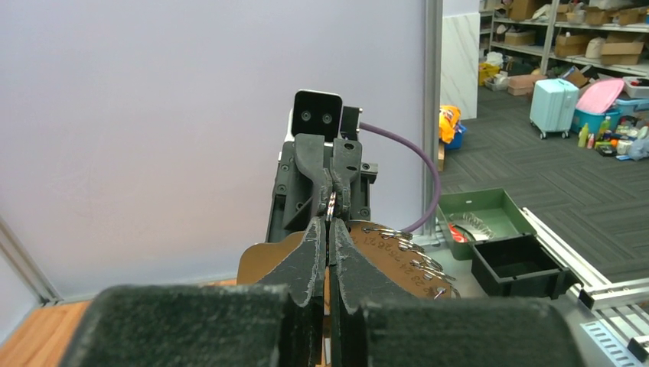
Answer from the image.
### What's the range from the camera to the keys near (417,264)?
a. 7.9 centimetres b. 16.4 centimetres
b. 16.4 centimetres

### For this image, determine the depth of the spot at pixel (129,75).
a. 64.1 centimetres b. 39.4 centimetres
a. 64.1 centimetres

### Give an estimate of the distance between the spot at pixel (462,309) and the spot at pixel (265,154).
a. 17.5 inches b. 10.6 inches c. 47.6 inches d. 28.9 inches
d. 28.9 inches

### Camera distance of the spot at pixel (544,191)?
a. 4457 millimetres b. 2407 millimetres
b. 2407 millimetres

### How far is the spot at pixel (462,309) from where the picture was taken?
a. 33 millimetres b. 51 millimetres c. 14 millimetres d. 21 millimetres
a. 33 millimetres

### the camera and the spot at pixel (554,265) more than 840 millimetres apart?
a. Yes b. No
b. No

